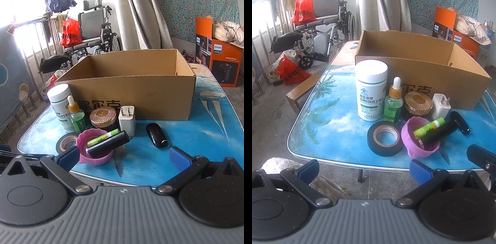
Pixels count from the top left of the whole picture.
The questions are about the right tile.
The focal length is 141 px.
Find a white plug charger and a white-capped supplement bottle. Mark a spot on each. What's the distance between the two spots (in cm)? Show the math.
White plug charger: at (440, 107), depth ≈ 23.8 cm
White-capped supplement bottle: at (371, 92), depth ≈ 22.0 cm
Offset in the image plane ≈ 13.7 cm
Depth offset = 23.8 - 22.0 = 1.8 cm
Straight-line distance = √(offset in the image plane² + depth offset²) = √(13.7² + 1.8²) = 13.8 cm
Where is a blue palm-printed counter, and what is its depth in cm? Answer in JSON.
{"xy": [333, 139], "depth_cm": 25.9}
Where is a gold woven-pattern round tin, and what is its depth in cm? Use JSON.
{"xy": [418, 102], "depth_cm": 24.7}
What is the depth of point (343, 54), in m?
0.483
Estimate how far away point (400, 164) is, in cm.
22.5
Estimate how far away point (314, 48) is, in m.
0.979
